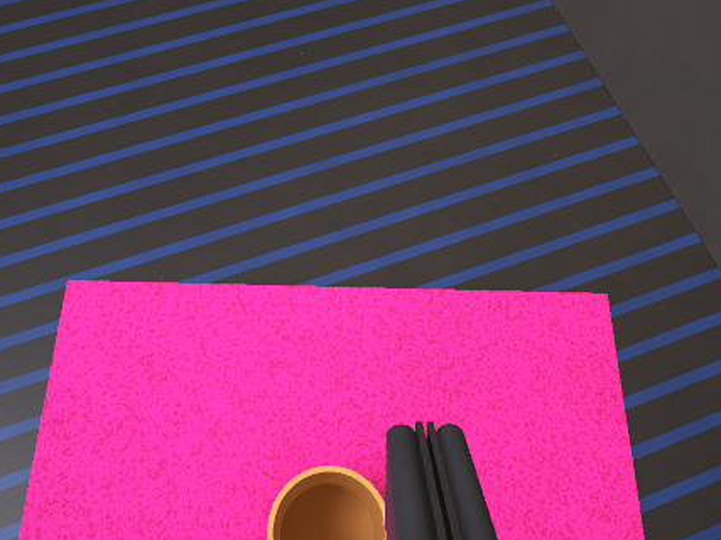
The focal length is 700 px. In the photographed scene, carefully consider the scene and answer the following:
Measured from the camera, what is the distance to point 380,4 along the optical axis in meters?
0.62

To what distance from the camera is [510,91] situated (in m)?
0.59

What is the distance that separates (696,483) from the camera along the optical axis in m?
0.48

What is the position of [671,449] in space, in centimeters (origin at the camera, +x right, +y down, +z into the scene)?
(21.0, 12.1, 48.9)

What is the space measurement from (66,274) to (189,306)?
0.10 metres

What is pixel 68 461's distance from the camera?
1.510ft

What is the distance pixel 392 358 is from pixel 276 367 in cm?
8.2

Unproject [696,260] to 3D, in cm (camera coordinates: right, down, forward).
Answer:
(25.5, -0.8, 54.2)

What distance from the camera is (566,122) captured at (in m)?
0.58

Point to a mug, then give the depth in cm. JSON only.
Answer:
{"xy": [328, 532], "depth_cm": 45.1}

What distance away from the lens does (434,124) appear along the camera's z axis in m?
0.57

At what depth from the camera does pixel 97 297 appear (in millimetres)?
501

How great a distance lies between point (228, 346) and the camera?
1.621 ft

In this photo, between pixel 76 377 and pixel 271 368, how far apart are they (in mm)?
132
